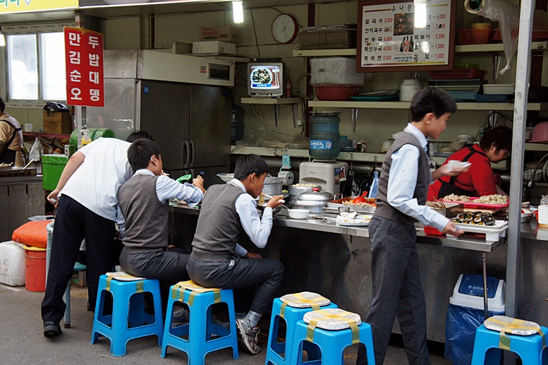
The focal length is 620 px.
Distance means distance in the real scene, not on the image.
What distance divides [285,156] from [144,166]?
2.21m

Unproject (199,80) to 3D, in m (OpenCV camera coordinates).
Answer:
(-0.91, -1.23, 7.50)

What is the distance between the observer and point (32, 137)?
9709 millimetres

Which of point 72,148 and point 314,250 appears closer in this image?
point 314,250

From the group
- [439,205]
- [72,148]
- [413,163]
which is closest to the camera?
[413,163]

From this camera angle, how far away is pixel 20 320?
4967 mm

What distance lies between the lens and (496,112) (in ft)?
21.3

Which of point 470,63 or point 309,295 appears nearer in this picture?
point 309,295

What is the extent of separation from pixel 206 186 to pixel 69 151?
201cm

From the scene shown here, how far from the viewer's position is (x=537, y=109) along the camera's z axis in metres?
5.87

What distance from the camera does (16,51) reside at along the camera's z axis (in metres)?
10.6

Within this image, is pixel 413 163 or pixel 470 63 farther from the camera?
pixel 470 63

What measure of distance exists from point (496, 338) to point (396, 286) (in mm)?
581

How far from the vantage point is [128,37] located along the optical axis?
9.23m

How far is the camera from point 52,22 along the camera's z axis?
391 inches

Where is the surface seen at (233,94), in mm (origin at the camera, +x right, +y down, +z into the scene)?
(-555, -1197, 8399)

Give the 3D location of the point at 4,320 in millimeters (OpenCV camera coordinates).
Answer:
(-2167, 1106, 4975)

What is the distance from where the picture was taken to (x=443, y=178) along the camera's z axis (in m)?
5.39

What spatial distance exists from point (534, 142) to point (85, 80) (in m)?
4.13

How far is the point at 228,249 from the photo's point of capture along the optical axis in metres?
4.09

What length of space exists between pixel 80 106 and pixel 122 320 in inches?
83.7

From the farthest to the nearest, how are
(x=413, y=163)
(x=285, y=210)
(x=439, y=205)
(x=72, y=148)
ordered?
(x=72, y=148), (x=285, y=210), (x=439, y=205), (x=413, y=163)

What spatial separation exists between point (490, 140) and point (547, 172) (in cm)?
107
